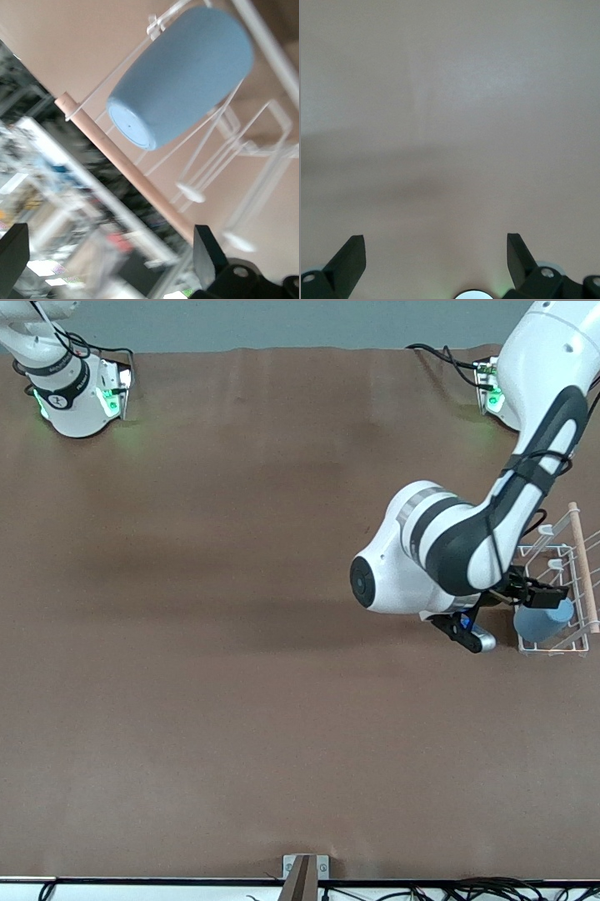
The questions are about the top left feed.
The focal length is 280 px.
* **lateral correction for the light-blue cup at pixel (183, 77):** right
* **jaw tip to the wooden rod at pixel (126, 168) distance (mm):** 101
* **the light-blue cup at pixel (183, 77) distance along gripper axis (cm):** 4.1
